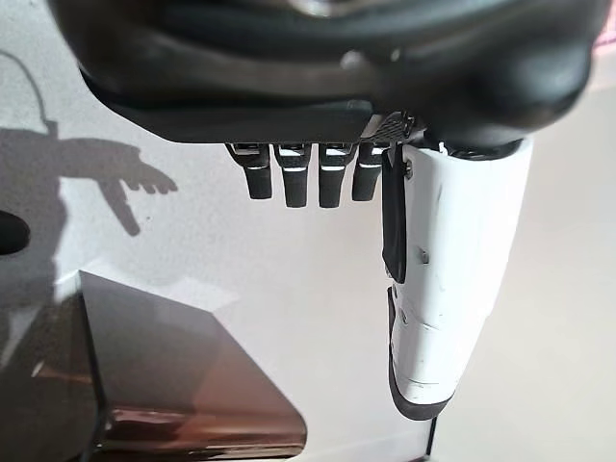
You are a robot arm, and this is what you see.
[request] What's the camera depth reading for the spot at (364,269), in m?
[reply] 1.054
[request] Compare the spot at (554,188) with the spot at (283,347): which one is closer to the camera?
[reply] spot at (283,347)
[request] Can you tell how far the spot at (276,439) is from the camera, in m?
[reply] 0.371
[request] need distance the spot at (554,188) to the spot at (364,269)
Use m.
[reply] 0.792
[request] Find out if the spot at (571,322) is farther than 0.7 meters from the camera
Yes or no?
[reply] Yes
